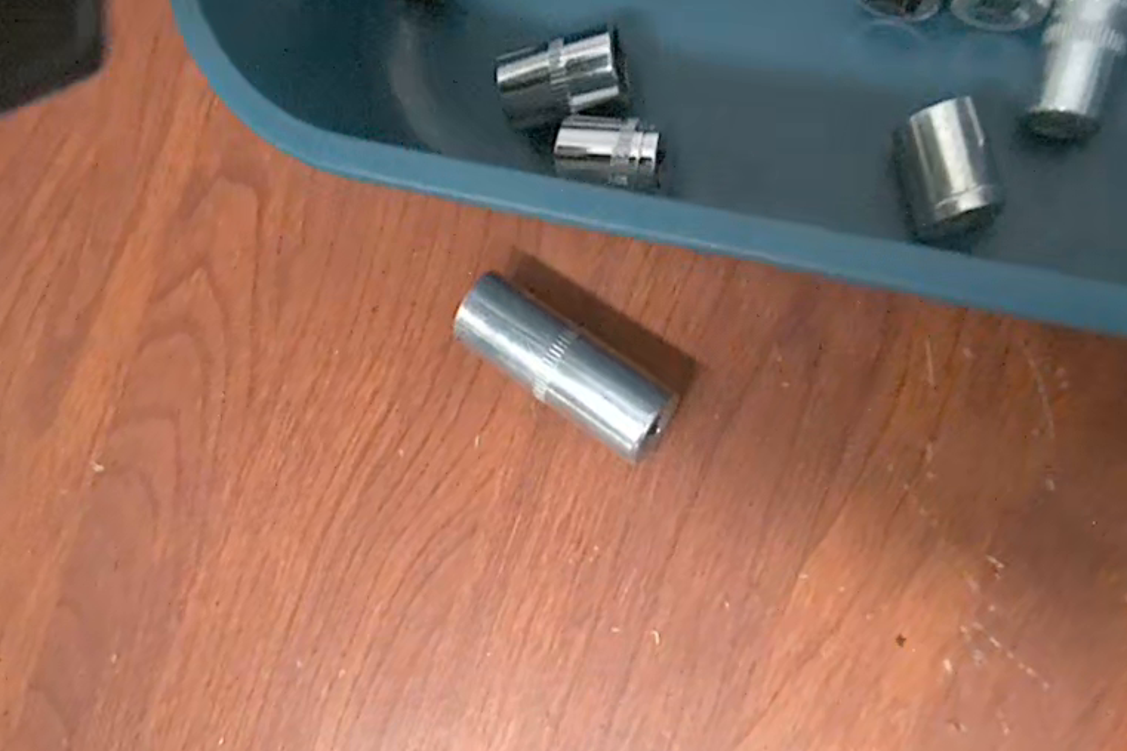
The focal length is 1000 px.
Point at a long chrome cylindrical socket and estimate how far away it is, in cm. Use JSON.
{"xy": [522, 339], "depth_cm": 20.4}
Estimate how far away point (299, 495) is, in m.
0.238
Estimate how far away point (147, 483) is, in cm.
25.1
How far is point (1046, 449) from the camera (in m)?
0.187
